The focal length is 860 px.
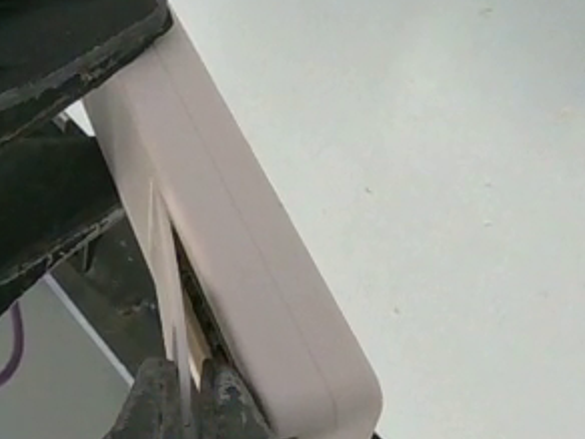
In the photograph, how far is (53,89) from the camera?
167 millimetres

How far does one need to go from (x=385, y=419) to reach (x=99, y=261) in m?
0.20

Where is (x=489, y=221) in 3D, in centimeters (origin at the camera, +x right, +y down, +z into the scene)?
(6.0, 0.1, 27.5)

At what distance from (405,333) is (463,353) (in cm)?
2.6

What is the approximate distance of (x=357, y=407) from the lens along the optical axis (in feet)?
0.43

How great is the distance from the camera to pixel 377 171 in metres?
0.30

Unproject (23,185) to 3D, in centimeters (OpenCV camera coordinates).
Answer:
(-6.5, -0.8, 20.1)

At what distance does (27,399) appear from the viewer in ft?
2.12

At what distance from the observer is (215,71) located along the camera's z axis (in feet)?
1.15

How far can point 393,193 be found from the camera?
301 millimetres

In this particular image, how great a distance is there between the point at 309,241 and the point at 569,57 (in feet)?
0.43

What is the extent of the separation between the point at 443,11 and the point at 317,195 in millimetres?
91

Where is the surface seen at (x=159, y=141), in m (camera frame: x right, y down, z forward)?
(-0.026, -0.015, 0.164)

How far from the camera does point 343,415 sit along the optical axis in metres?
0.13

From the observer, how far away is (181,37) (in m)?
0.18

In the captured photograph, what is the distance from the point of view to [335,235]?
12.96 inches
